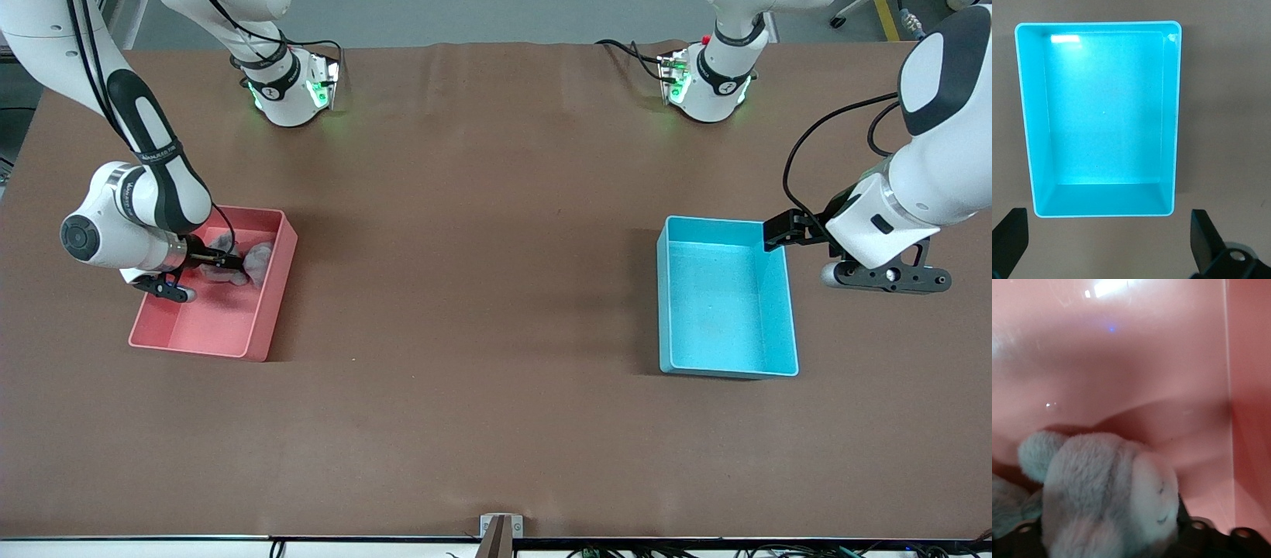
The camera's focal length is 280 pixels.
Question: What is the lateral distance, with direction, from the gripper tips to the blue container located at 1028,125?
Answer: The off-center distance of the blue container located at 1028,125 from the gripper centerline is 14.7cm to the left.

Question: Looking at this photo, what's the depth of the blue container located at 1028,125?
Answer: From the look of it, the blue container located at 1028,125 is 44.1cm from the camera.

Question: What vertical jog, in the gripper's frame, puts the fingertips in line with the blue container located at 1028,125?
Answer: In the gripper frame, the blue container located at 1028,125's up/down displacement from the approach line is 3.0cm up.

